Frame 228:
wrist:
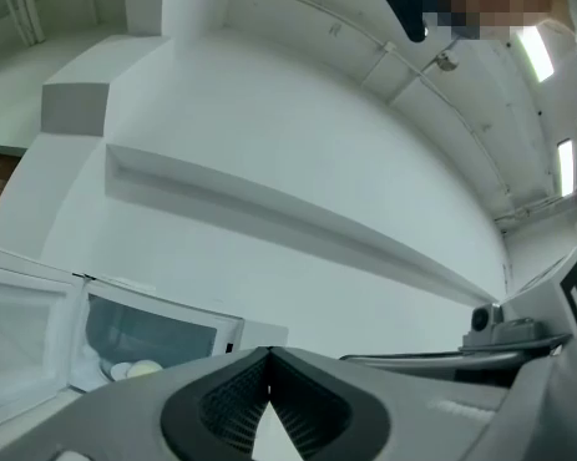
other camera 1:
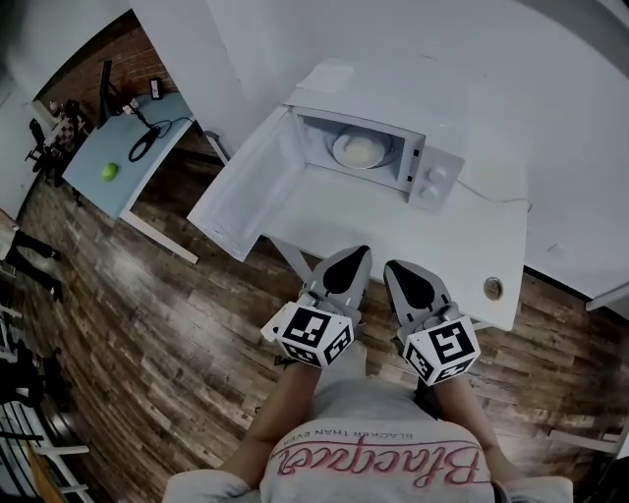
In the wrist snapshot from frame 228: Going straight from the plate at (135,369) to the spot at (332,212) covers 84.7 centimetres.
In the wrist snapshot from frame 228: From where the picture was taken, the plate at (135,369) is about 26.1 centimetres away.
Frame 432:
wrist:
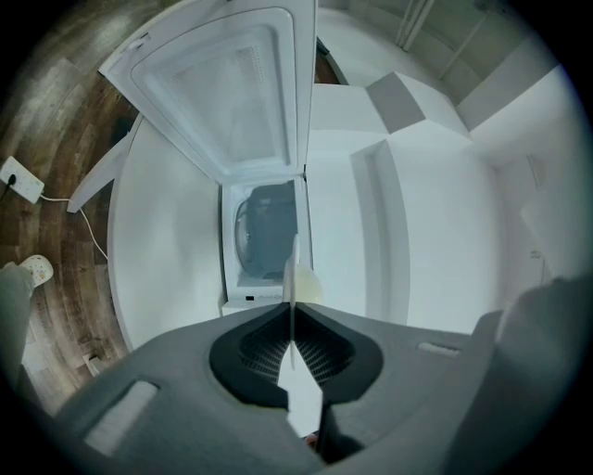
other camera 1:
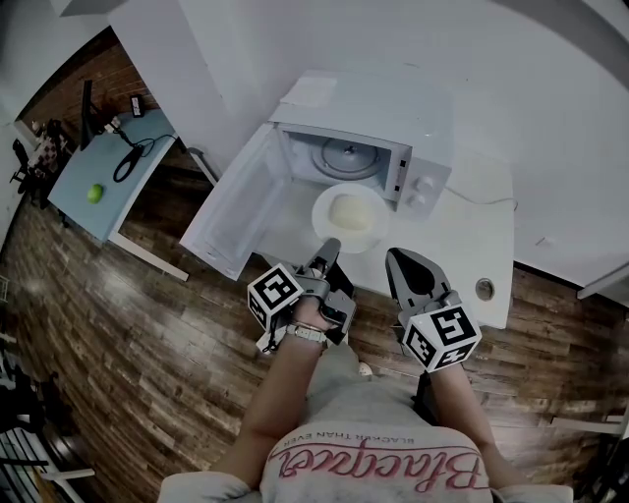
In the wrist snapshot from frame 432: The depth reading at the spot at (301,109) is 16.3 centimetres.
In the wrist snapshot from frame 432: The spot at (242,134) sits 21.4 centimetres from the camera.
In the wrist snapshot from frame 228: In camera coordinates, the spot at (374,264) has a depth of 102.6 centimetres.
